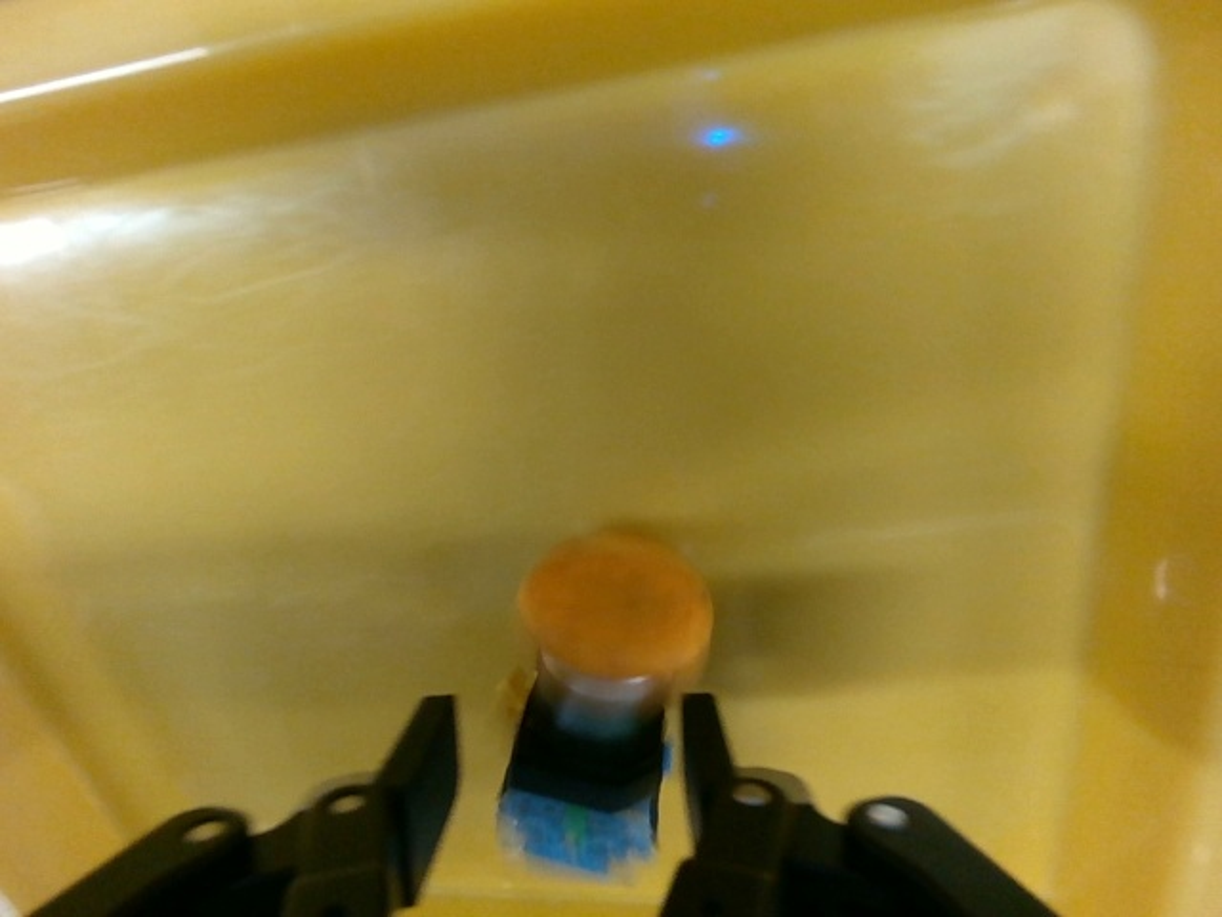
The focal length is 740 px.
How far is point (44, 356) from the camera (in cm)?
16.4
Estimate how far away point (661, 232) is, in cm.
13.2
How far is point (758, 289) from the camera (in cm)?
13.4
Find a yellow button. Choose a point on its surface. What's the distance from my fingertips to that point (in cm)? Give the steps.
Where the fingertips would meet: pixel (566, 730), depth ≈ 16.4 cm
Yellow button: pixel (611, 652), depth ≈ 14.1 cm
Forward = object depth - fingertip depth = 14.1 - 16.4 = -2.3 cm
Right of the fingertips ≈ 1.0 cm
Down from the fingertips ≈ -2.3 cm
Distance = √(forward² + right² + down²) = √((-2.3)² + 1.0² + (-2.3)²) = 3.4 cm
